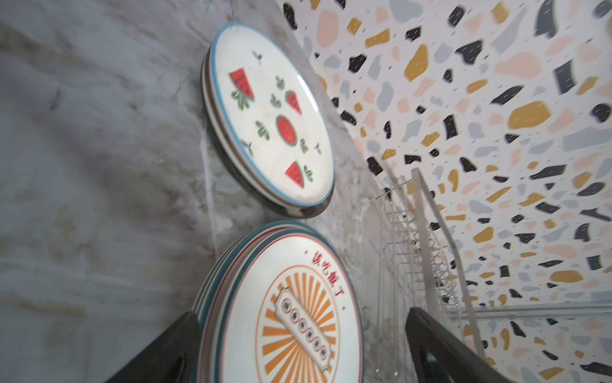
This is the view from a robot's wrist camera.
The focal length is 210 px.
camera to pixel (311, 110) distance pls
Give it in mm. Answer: 316
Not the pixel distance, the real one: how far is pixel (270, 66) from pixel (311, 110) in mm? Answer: 78
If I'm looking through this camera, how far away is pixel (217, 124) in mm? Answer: 180
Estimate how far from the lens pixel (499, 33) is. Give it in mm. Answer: 387
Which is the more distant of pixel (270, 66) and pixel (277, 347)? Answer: pixel (270, 66)
